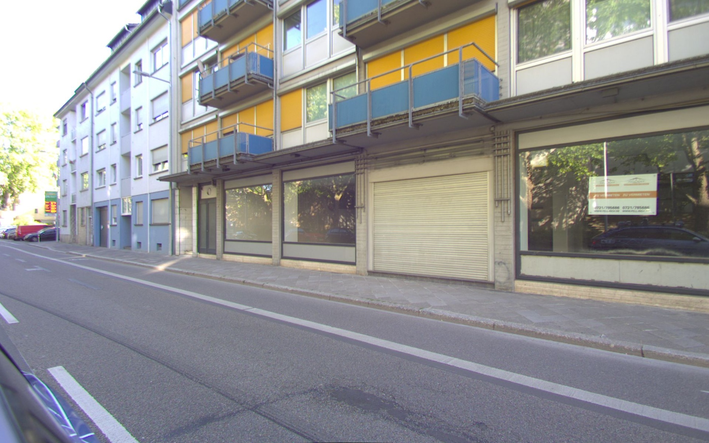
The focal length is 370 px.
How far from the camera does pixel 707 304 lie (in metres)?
5.89

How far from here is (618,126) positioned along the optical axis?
6.67 m

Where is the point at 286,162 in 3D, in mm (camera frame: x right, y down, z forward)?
(-2190, -1935, 12802)

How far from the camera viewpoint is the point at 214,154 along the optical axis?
1336cm

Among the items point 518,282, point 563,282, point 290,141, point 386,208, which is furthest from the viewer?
point 290,141

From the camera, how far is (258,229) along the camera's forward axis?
1713cm

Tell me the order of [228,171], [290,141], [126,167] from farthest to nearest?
1. [126,167]
2. [228,171]
3. [290,141]

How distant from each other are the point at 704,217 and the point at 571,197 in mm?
9176

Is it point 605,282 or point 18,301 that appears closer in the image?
point 605,282

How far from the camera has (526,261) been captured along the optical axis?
7.69m

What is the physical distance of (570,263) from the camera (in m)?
7.18

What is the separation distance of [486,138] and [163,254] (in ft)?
57.9

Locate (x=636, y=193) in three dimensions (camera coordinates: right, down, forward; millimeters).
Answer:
(5082, -466, 6506)

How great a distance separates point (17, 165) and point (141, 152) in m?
71.3

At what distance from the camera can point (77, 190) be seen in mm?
32029

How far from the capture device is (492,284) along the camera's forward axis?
8.11 meters

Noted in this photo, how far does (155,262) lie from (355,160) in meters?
10.9

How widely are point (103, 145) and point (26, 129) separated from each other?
67356 mm

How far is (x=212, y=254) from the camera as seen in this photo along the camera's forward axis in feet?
53.4

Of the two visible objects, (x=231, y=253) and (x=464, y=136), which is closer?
(x=464, y=136)

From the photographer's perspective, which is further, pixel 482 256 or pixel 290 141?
pixel 290 141

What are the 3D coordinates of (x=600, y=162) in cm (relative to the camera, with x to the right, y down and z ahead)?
(799, -176, 1169)

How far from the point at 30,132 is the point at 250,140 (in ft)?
310
